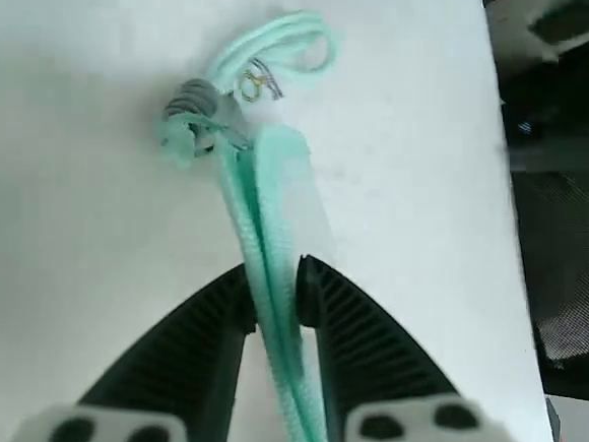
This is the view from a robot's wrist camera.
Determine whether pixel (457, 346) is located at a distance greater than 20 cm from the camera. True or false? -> True.
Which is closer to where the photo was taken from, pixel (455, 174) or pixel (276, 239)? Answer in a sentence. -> Of pixel (455, 174) and pixel (276, 239), the shallower in depth is pixel (276, 239).
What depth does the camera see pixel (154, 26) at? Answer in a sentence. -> As far as I can tell, pixel (154, 26) is 19.5 cm from the camera.
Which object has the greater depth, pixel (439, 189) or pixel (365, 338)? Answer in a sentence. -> Depth comparison of pixel (439, 189) and pixel (365, 338): the farther is pixel (439, 189).
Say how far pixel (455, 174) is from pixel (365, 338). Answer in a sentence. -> Pixel (455, 174) and pixel (365, 338) are 30.4 cm apart.
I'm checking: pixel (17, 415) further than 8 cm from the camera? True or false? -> True.
